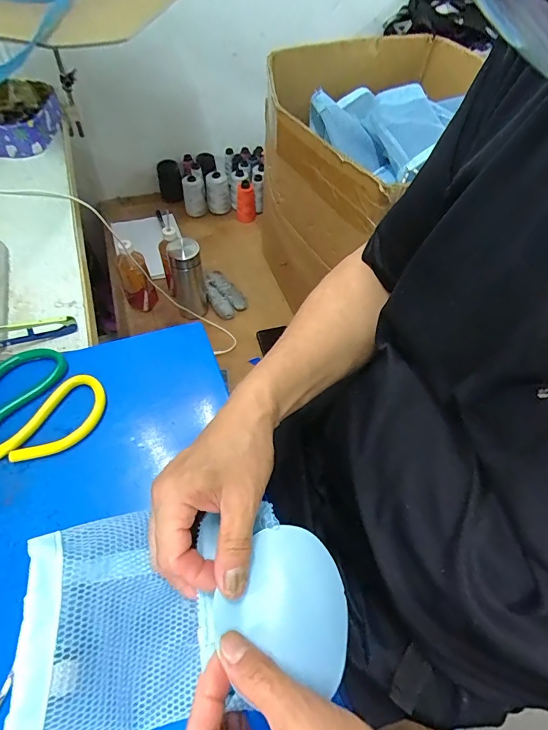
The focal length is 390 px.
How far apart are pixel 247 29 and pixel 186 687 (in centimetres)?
117.5

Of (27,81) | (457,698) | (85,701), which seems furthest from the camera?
(27,81)

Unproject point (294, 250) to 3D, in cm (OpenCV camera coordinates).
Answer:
(4.4, -24.7, 83.6)

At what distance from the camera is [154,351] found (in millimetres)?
413

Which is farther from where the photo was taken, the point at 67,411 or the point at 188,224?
the point at 188,224

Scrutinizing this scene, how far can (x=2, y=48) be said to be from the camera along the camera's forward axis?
511mm

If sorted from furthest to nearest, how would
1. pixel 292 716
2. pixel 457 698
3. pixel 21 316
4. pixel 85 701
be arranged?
pixel 21 316 → pixel 457 698 → pixel 85 701 → pixel 292 716

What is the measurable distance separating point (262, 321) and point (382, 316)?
70.4 cm

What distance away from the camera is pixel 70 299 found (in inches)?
18.50

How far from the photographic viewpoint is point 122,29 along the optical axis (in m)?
0.485

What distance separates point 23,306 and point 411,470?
459 mm

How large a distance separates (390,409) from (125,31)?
0.577m

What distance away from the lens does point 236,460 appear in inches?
10.48

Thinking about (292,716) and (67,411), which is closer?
(292,716)

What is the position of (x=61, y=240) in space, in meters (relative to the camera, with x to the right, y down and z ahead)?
(-0.307, -0.180, 0.564)

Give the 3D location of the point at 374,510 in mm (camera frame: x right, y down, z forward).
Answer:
(76, 111, 296)

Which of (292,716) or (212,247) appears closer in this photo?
(292,716)

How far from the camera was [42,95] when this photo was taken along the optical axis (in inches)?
27.79

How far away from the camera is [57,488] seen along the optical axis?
1.084 feet

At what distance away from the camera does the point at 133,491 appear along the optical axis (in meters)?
0.337

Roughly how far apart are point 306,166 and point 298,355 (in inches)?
17.59

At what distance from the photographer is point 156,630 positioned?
0.933ft

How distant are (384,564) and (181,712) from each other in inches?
6.69
